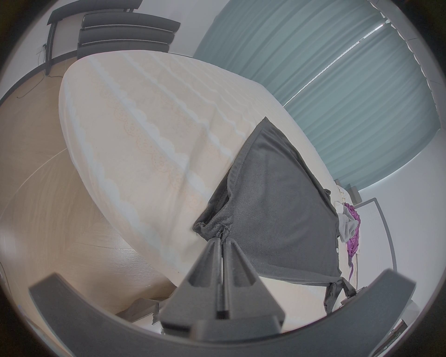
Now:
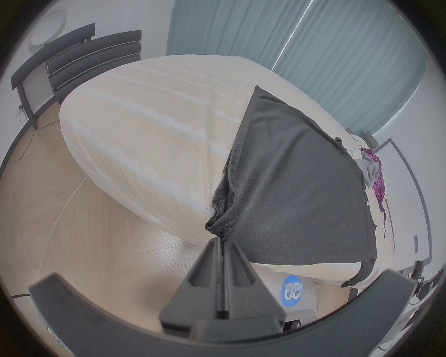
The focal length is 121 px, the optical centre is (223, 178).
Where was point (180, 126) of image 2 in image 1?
[163, 143]
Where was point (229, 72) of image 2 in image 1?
[242, 96]
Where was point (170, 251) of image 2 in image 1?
[126, 255]
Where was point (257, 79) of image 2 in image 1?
[266, 111]
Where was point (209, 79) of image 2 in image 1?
[218, 96]
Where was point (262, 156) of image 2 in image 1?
[242, 203]
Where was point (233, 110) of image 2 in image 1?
[229, 139]
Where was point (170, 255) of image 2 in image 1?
[125, 258]
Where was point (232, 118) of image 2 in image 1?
[224, 149]
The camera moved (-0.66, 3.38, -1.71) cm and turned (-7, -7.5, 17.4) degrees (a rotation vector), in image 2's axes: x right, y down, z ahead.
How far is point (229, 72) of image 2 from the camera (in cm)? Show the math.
Same point in image 1: (242, 96)
Lens distortion: too large to triangulate
Depth ≈ 35.7 cm
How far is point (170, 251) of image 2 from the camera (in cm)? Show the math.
Same point in image 1: (126, 255)
Lens distortion: too large to triangulate
Depth ≈ 41.6 cm
